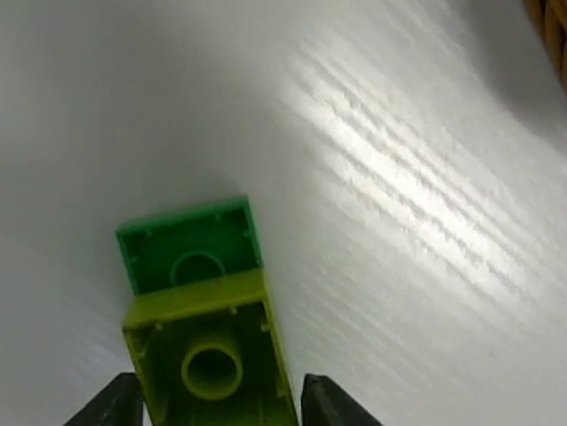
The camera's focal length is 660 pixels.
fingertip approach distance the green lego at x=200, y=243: 3.2 centimeters
